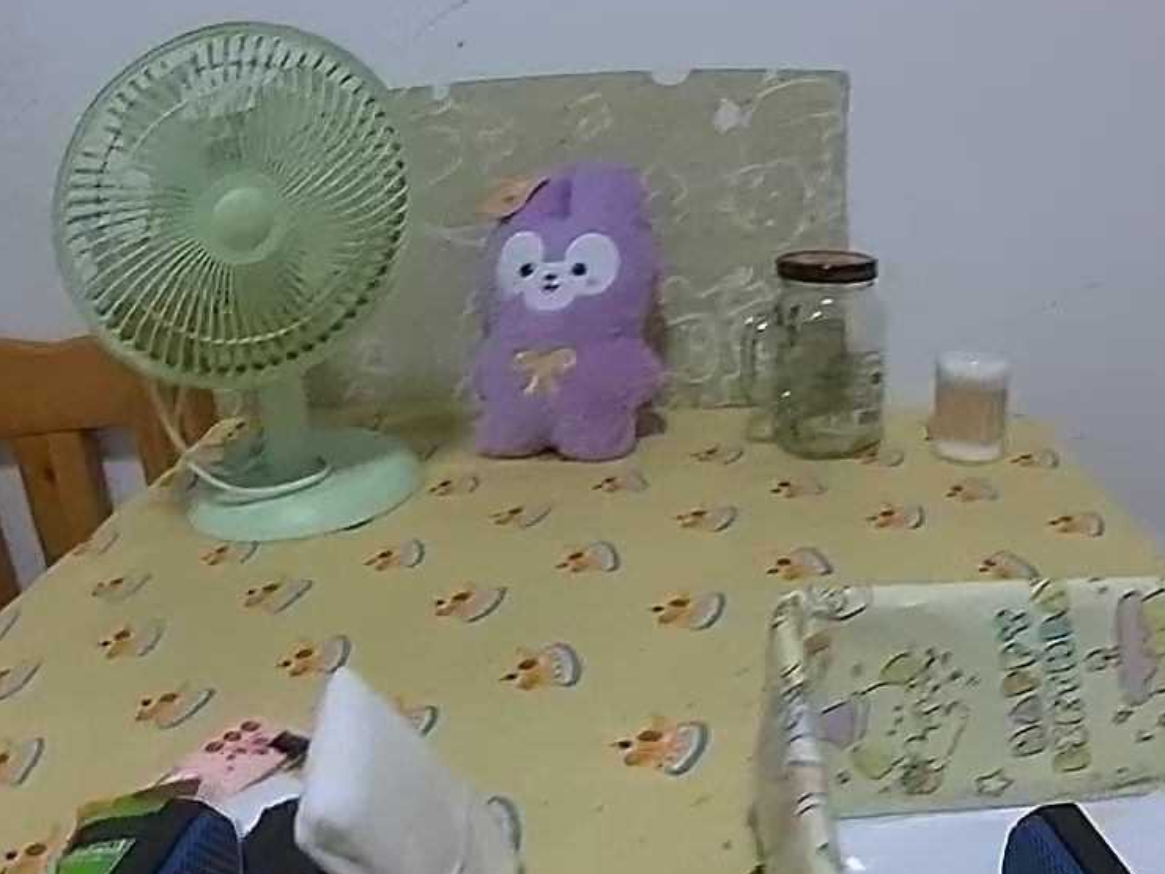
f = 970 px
Which direction, left or right in the image, do you nudge the purple plush toy to move it farther from the green desk fan?
a: left b: right
b
Does a tool sliding straight from the purple plush toy to the green desk fan move toward the image's left edge?
a: yes b: no
a
If the robot collected items in top-down order as shown in the photo, which of the purple plush toy or the green desk fan would be collected later?
a: the green desk fan b: the purple plush toy
b
